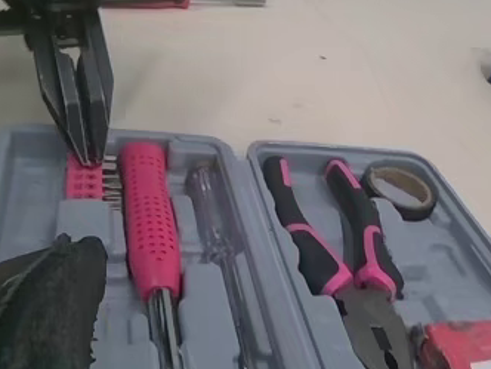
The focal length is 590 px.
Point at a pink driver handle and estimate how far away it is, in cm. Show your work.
Position in the image: (154, 257)
Edge pixels: (126, 223), (173, 219)
Size in pixels = √((173 - 126)² + (223 - 219)²) = 47 px
Real size ≈ 2.1 cm
Depth = focal length × real size / size in pixels = 590 × 2.1 / 47 = 26.4 cm
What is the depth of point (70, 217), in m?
0.249
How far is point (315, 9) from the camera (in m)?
0.614
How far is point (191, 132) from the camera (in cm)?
36.3
